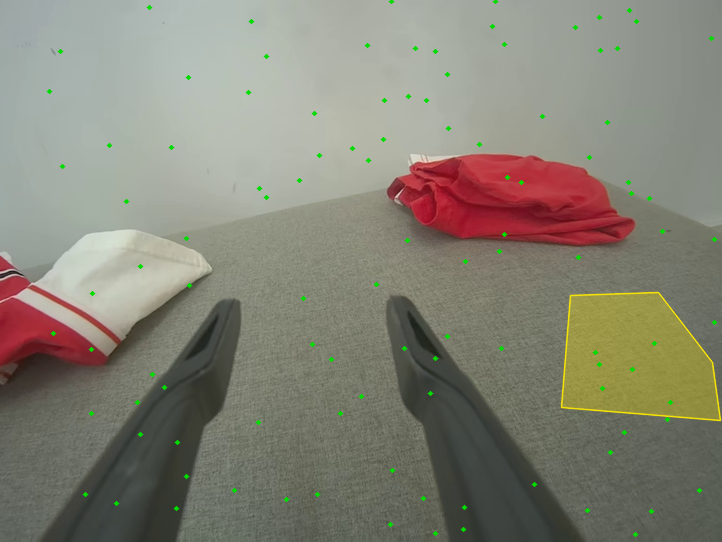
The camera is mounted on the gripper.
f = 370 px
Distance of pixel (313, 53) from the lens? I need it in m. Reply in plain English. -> The camera is 0.504 metres from pixel (313, 53).
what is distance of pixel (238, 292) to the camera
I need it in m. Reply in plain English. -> Estimated at 0.284 metres.
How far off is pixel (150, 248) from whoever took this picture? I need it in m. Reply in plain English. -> Roughly 0.259 metres from the viewpoint.
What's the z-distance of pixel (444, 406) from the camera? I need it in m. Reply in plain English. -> The depth is 0.077 metres.
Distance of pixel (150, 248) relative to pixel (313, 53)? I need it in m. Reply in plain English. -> Close to 0.386 metres.
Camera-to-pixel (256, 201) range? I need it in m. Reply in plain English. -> Close to 0.592 metres.
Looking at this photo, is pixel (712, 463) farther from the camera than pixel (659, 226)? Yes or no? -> No.
